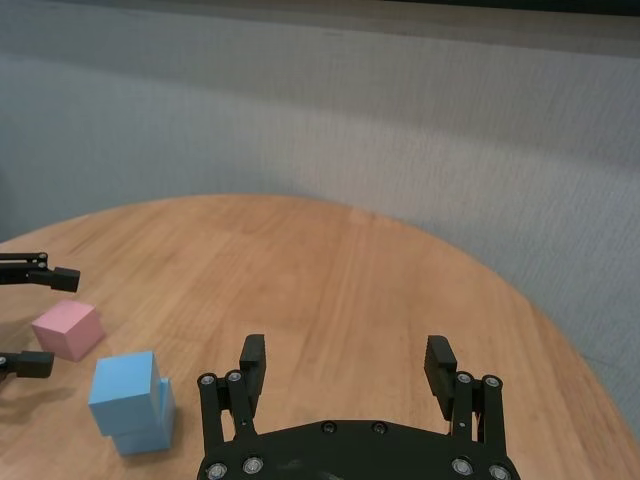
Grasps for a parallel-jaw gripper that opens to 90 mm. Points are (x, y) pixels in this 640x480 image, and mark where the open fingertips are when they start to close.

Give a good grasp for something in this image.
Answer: [[85, 416], [185, 397]]

